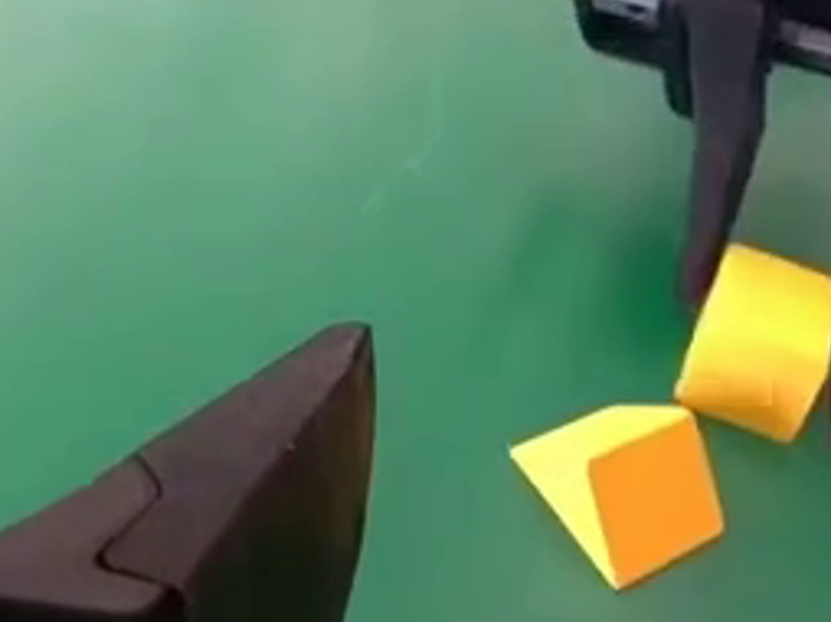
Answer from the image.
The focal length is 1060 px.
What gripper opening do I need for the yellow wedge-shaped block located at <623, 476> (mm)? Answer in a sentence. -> From the image, the width of the yellow wedge-shaped block located at <623, 476> is estimated at 33 mm.
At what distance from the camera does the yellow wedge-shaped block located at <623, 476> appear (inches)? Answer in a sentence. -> From the lens, the yellow wedge-shaped block located at <623, 476> is about 8.5 in away.
